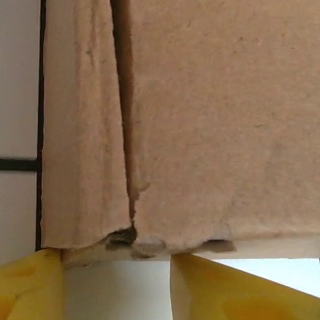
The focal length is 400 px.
how far forward along the gripper's axis is the box at (276,66) relative to the finger tips
Answer: 0.3 inches
pointing line of jaws within 1 inch of the box at (276,66)
[A] Yes [B] No
Answer: [B] No
